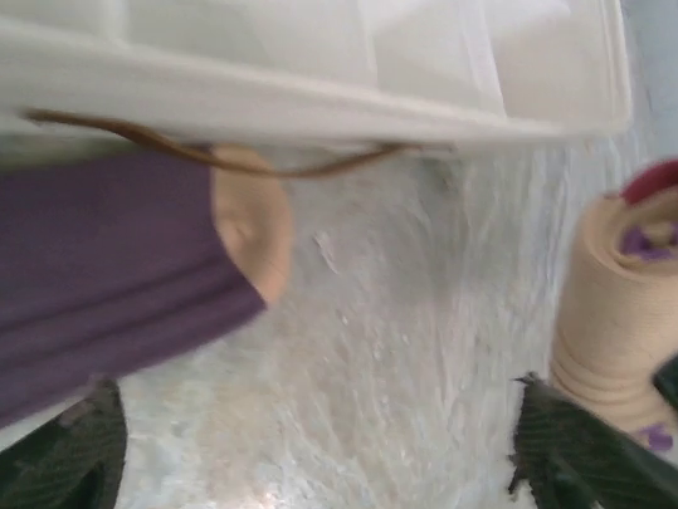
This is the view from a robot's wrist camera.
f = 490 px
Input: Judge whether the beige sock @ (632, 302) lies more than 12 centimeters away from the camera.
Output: yes
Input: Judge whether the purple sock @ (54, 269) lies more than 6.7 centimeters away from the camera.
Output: yes
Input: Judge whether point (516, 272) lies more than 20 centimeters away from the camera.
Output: yes
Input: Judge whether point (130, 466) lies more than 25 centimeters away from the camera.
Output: no
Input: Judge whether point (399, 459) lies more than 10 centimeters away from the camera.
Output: yes
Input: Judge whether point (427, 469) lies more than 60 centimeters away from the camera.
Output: no
